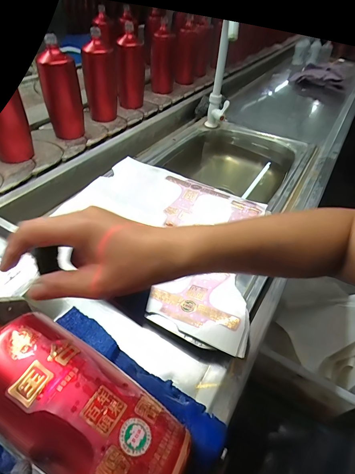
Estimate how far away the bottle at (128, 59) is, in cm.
84.7
